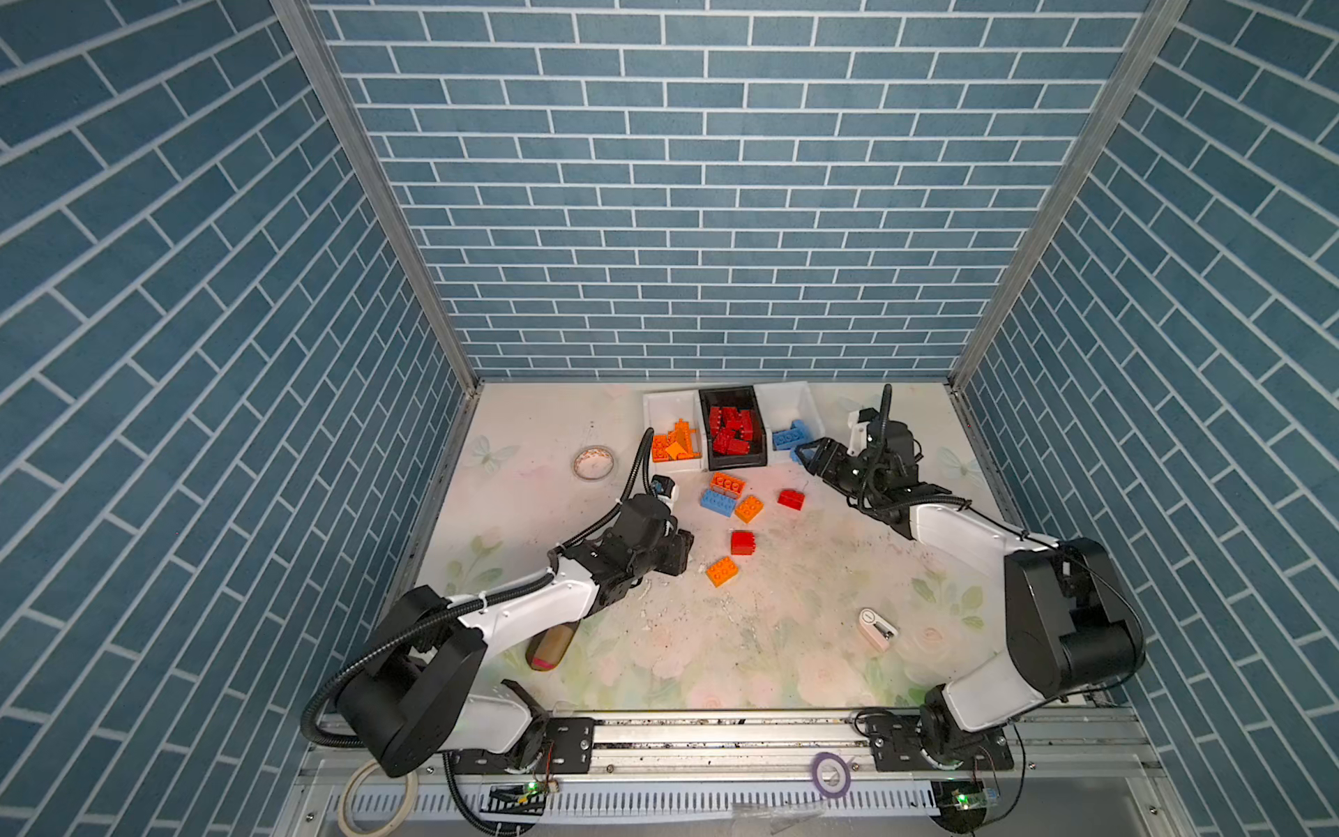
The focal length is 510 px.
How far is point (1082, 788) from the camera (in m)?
0.767
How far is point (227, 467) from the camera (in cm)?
61.8
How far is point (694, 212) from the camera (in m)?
0.946
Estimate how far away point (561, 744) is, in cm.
75.1
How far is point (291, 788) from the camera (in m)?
0.719
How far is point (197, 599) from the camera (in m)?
0.579
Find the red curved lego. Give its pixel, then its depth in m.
(786, 497), 1.020 m
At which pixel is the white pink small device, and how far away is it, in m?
(876, 628), 0.846 m
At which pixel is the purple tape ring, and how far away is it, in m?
(831, 775), 0.731 m
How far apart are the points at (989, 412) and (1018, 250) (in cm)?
35.5
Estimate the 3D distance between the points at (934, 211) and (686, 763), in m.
1.017
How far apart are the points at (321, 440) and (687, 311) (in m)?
0.700
